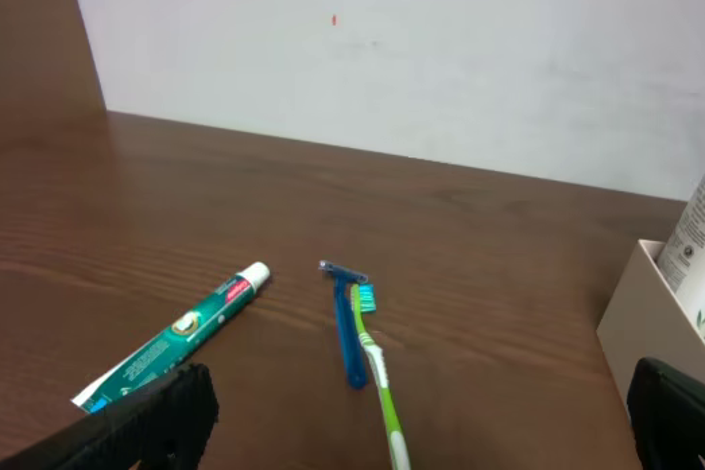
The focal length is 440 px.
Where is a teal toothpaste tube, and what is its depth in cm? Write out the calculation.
Pixel: (170, 348)
Opposite edges: (165, 328), (186, 356)
Size in the image = √((186 − 165)² + (356 − 328)²) = 35 px
Real size ≈ 2.4 cm
Distance from the camera = focal length × real size / size in the image = 440 × 2.4 / 35 = 30.2 cm
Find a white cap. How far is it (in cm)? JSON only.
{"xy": [256, 272], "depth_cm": 34.7}
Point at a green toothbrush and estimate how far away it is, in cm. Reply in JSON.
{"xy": [361, 290], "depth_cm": 35.7}
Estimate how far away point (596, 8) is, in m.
0.490
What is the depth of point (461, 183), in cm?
56.9
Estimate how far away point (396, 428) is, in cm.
25.6
